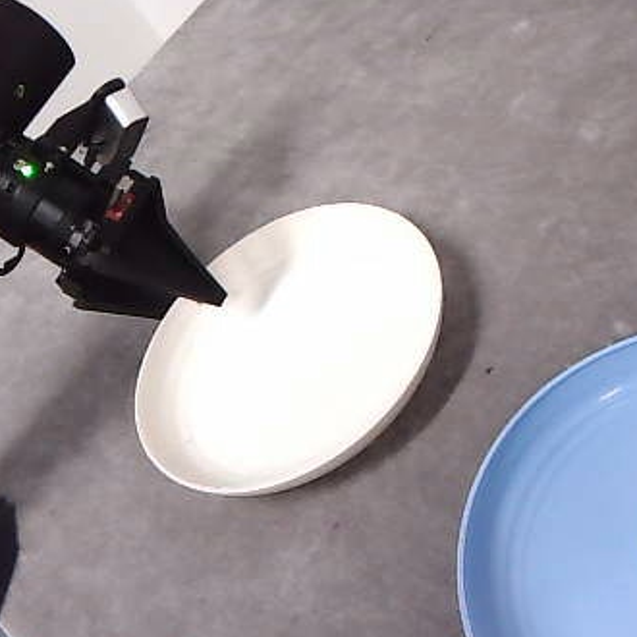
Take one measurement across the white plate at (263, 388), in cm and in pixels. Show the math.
Physical size ≈ 19.1 cm
Opposite edges: (168, 474), (414, 228)
Size in the image = sqrt((414 - 168)^2 + (474 - 228)^2) = 348 px
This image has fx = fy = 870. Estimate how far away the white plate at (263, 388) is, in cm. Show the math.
Distance = focal length * physical size / size in the image = 870 * 19.1 / 348 = 47.8 cm
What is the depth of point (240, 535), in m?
0.456
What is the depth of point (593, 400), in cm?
38.4
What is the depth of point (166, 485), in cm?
50.4
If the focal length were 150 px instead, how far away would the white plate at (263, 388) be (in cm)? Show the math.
Distance = focal length * physical size / size in the image = 150 * 19.1 / 348 = 8.2 cm
